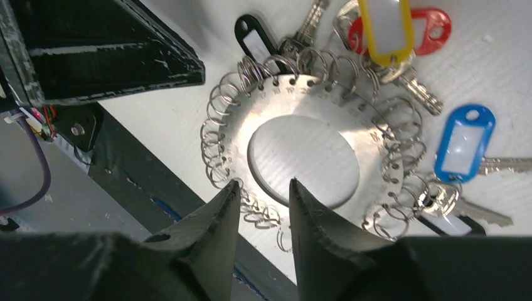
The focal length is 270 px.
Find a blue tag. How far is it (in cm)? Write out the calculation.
Pixel: (470, 125)
Edge pixels: (451, 182), (477, 104)
Apparent span = sqrt((477 - 451)^2 + (182 - 104)^2) = 82 px
Real span ≈ 4.9 cm
Distance = focal length * real span / apparent span = 270 * 4.9 / 82 = 16.1 cm
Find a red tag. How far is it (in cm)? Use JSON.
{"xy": [435, 15], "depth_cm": 13.1}
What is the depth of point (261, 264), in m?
0.290
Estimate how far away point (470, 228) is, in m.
0.176
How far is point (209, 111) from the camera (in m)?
0.218
